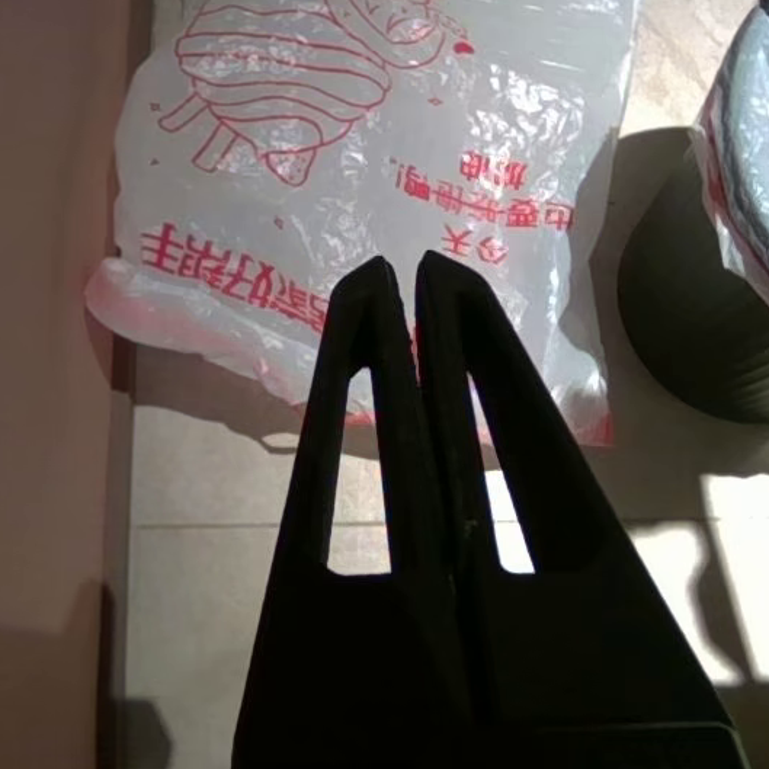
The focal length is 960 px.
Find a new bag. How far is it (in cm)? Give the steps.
Position in the image: (353, 117)
Edges: (123, 114), (606, 176)
Apparent size = sqrt((606 - 123)**2 + (176 - 114)**2) = 487 px
Real size ~ 36.6 cm
Distance from the camera = focal length * real size / apparent size = 960 * 36.6 / 487 = 72.1 cm
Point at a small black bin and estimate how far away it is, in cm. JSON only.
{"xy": [699, 327], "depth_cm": 66.7}
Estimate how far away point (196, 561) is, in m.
0.74
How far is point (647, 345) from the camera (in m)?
0.75
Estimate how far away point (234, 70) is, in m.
0.67
